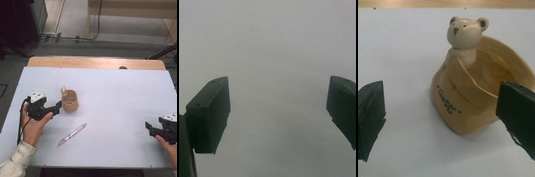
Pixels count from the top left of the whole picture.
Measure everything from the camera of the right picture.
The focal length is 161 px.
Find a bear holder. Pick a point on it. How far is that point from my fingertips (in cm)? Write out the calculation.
Where the fingertips would meet: pixel (438, 99), depth ≈ 11.4 cm
Bear holder: pixel (474, 92), depth ≈ 12.3 cm
Ahead = object depth − fingertip depth = 12.3 − 11.4 = 0.9 cm
Right of the fingertips ≈ 2.9 cm
Down from the fingertips ≈ -0.4 cm
Distance = √(ahead² + right² + down²) = √(0.9² + 2.9² + (-0.4)²) = 3.1 cm
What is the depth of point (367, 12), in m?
0.289
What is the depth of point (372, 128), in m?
0.079
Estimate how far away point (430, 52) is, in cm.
25.1
